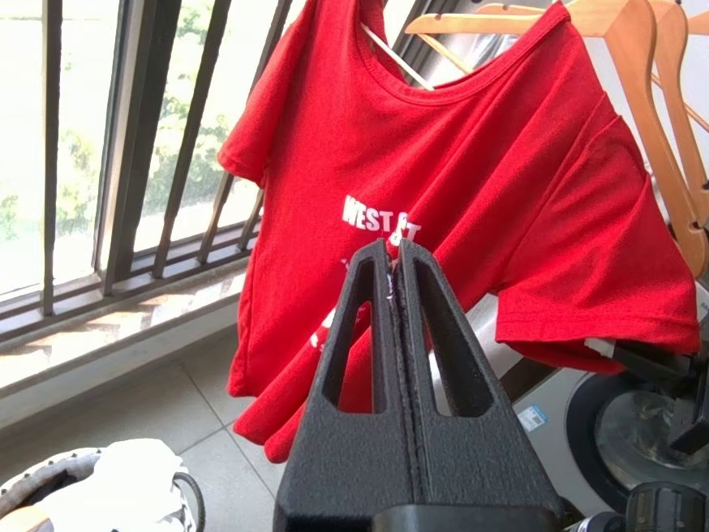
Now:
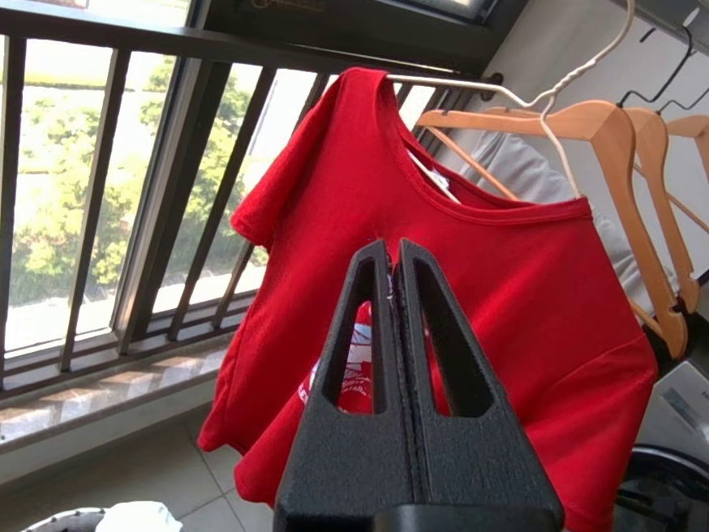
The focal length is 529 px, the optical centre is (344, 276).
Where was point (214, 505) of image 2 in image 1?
[215, 437]
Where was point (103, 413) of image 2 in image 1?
[94, 354]
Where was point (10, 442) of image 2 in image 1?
[0, 389]
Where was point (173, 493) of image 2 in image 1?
[172, 429]
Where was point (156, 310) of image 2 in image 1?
[137, 248]
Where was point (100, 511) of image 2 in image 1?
[98, 451]
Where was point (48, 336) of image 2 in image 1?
[24, 281]
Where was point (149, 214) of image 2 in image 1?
[116, 145]
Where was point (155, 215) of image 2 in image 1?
[121, 145]
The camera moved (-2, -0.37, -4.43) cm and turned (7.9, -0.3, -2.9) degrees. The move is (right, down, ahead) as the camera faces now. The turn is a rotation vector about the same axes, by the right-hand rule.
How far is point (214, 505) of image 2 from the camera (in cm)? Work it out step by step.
Same point in image 1: (215, 437)
Lens distortion: small
Corrected for the turn = (215, 437) rotated by (-7.9, 0.3, 2.9) degrees = (201, 513)
Shift in x = 201 - 214 = -13 px
Pixels from centre = 201 - 344 = -143 px
Depth = (focal length * move right - pixels from centre * move ahead) / shift = (529 * (-2) - (-143) * (-4.43)) / (-13) = (-1058 - 633.49) / (-13) = -1691.49 / (-13) = 130.1 cm
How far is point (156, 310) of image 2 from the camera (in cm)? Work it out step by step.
Same point in image 1: (137, 248)
Lens distortion: small
Corrected for the turn = (137, 248) rotated by (-7.9, 0.3, 2.9) degrees = (140, 311)
Shift in x = 140 - 156 = -16 px
Pixels from centre = 140 - 344 = -204 px
Depth = (focal length * move right - pixels from centre * move ahead) / shift = (529 * (-2) - (-204) * (-4.43)) / (-16) = (-1058 - 903.72) / (-16) = -1961.72 / (-16) = 122.6 cm
